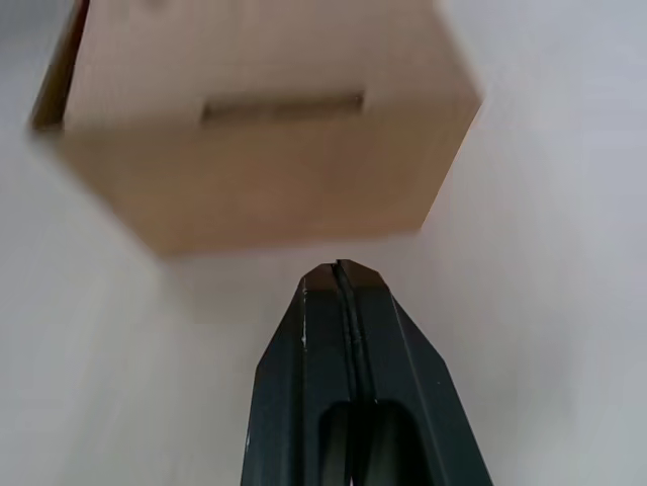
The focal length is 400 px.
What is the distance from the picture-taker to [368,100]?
0.092 metres

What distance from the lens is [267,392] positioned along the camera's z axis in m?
0.059

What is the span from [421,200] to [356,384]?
0.078m

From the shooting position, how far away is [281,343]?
0.214 feet

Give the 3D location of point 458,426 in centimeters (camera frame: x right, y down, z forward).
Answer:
(2.0, 2.6, 5.6)

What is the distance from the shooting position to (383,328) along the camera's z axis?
0.212ft

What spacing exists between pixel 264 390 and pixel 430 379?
0.98 inches

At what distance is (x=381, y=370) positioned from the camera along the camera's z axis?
0.193 ft

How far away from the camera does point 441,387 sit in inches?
2.34

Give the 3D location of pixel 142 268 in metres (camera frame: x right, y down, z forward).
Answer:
(-0.058, 0.009, 0.132)

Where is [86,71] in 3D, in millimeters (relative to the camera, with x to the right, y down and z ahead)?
(-55, -41, 96)

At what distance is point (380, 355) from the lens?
2.38 inches

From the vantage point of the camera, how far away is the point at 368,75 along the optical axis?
9.6 cm

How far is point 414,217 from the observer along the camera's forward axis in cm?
13.0
